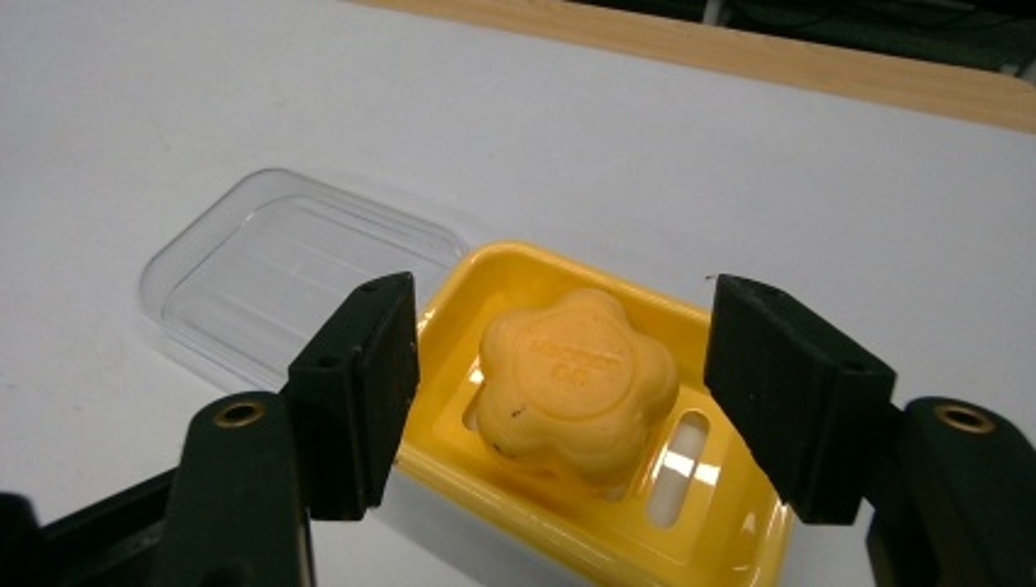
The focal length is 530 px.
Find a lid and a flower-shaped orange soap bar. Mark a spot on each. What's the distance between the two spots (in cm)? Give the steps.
Lid: at (257, 272), depth: about 25.0 cm
Flower-shaped orange soap bar: at (580, 385), depth: about 15.6 cm
Offset across the image: about 14.6 cm
Depth offset = 25.0 - 15.6 = 9.4 cm
Total distance = sqrt(offset across the image^2 + depth offset^2) = sqrt(14.6^2 + 9.4^2) = 17.4 cm
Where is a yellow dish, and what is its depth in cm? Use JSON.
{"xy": [692, 531], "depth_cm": 16.6}
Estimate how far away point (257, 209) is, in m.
0.28
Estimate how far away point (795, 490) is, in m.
0.07
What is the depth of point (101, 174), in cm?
30.2
